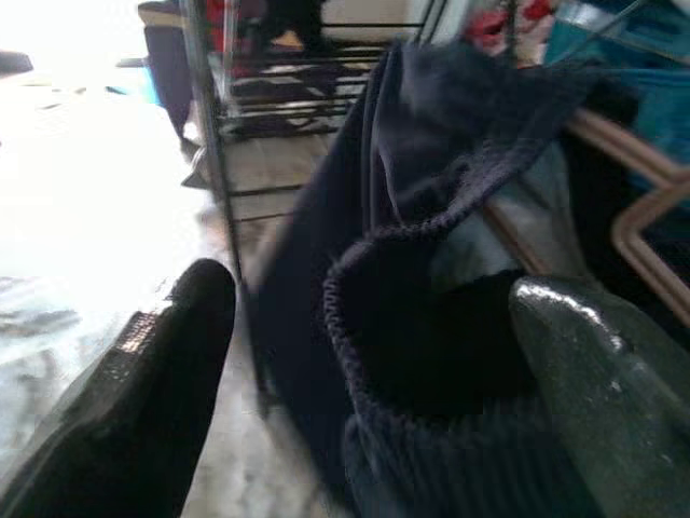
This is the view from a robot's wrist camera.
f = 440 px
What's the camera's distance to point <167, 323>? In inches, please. 3 inches.
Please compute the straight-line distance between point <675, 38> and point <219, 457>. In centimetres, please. 119 centimetres.
